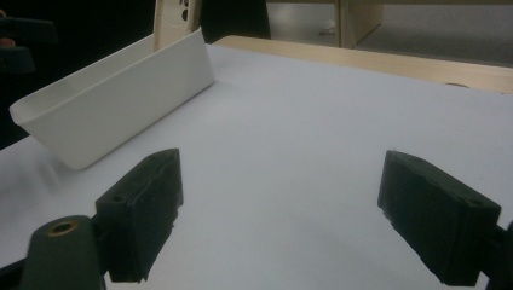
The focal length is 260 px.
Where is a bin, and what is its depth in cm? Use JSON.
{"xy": [121, 103], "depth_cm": 36.0}
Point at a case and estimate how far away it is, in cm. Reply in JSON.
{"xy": [176, 18], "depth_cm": 42.9}
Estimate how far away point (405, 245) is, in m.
0.199
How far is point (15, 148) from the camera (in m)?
0.457
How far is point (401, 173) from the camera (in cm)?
8.5
